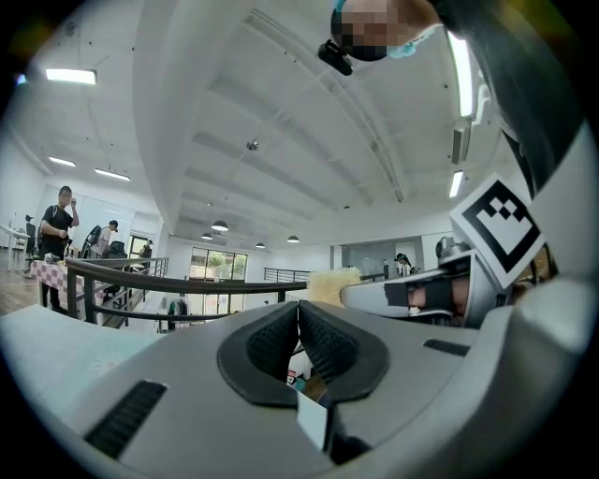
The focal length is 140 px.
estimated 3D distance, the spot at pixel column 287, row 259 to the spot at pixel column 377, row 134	5.50 m.
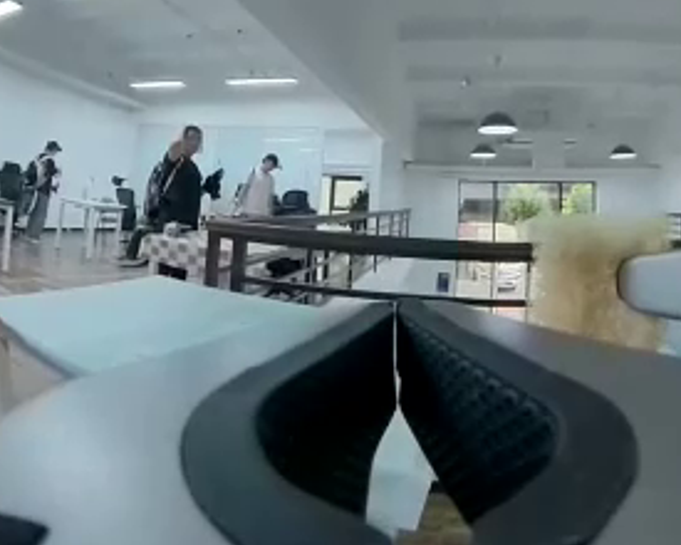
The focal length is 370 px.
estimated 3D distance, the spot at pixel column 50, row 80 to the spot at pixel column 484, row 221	7.14 m.
